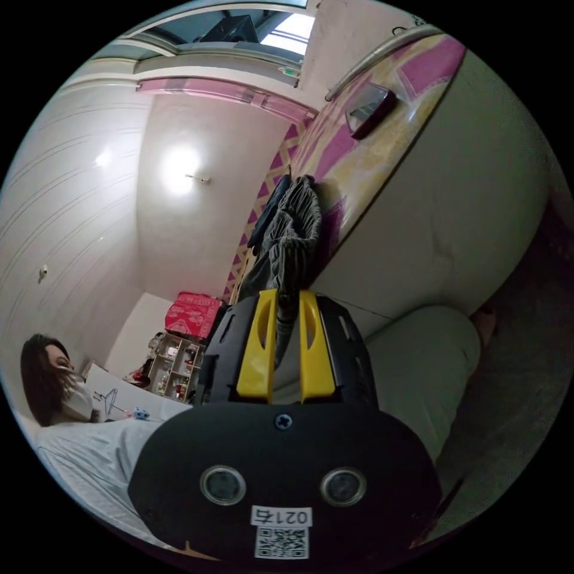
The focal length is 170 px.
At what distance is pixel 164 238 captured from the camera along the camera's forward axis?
2478mm

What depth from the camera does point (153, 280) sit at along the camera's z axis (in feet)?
10.290

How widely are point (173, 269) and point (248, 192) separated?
2221 millimetres

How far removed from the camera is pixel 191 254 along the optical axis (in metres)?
2.773

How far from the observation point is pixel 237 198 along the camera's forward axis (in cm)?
214.5

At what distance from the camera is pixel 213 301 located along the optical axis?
3514mm

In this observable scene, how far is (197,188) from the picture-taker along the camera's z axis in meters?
1.966

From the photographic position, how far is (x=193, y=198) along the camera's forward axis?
81.35 inches

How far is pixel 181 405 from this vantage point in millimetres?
2080

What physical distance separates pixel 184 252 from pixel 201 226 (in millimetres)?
674

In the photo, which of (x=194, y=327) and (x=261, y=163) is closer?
(x=261, y=163)

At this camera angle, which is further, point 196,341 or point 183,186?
point 196,341

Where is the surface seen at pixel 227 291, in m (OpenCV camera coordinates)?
(-1.290, -0.003, 3.438)

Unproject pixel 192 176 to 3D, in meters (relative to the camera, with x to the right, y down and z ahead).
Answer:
(-1.347, -1.606, 1.822)

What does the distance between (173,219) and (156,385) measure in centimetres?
308.3

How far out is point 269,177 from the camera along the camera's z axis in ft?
6.370

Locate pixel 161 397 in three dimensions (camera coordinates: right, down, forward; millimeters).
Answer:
(-2094, 1735, 1997)

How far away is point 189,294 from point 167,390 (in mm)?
2090

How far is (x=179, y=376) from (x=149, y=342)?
100.0 cm

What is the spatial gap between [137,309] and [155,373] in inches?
62.09

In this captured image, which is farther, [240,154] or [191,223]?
[191,223]
